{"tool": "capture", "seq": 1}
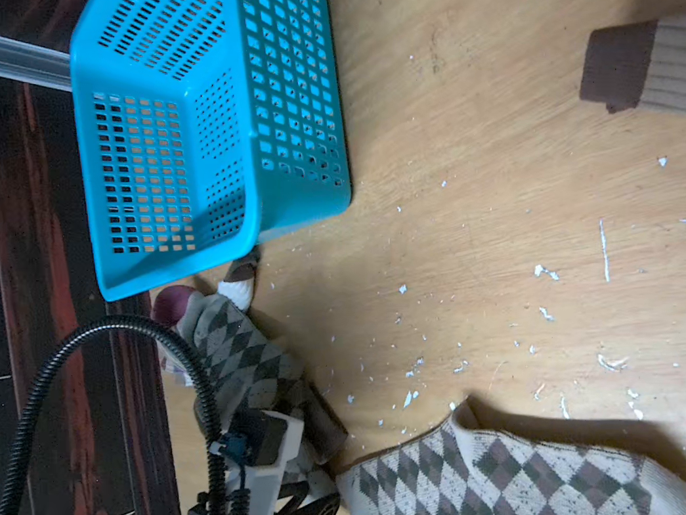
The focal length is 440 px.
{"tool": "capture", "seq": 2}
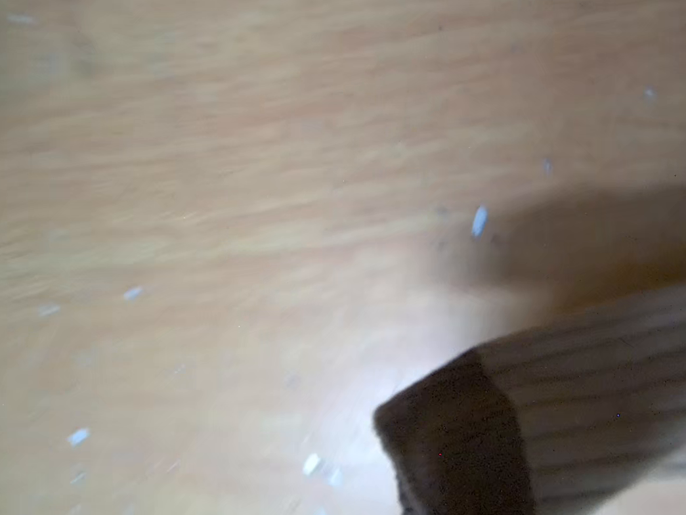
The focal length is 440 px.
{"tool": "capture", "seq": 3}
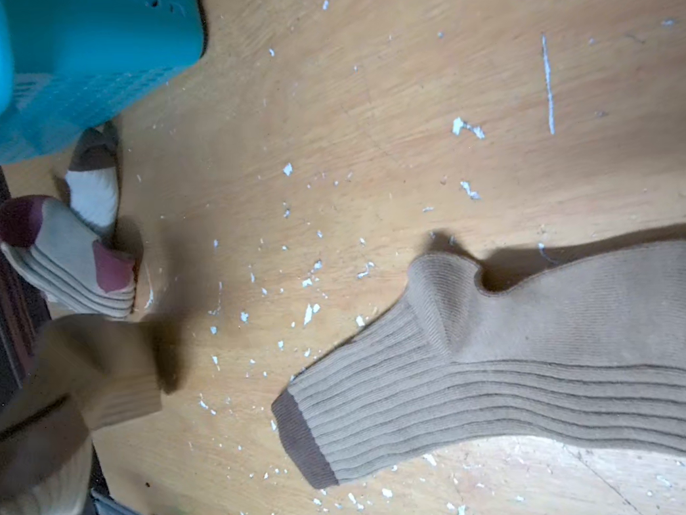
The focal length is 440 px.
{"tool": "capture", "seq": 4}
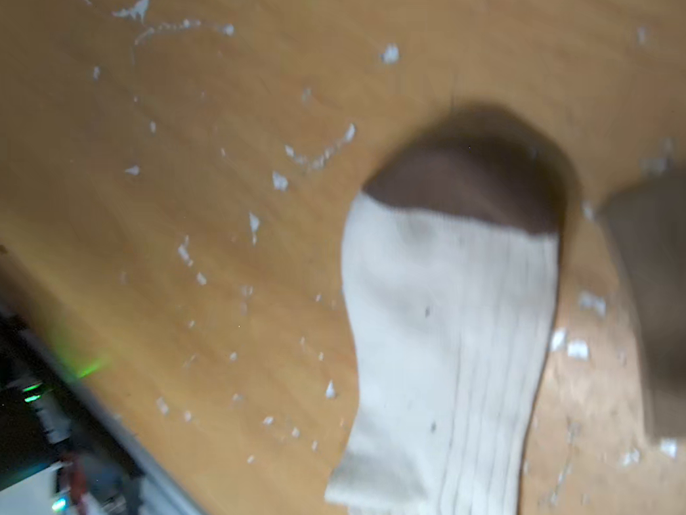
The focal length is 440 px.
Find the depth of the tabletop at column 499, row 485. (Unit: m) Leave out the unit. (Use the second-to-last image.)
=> 0.198
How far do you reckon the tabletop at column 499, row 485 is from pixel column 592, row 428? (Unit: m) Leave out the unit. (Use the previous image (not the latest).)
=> 0.062
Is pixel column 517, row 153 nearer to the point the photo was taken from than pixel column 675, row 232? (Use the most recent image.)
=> no
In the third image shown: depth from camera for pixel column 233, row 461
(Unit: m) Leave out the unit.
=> 0.398
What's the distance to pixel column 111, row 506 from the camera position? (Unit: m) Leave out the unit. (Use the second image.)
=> 0.232
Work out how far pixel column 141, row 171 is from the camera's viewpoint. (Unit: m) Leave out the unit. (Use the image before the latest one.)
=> 0.404
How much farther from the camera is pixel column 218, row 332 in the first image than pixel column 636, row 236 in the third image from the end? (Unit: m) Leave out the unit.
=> 0.410
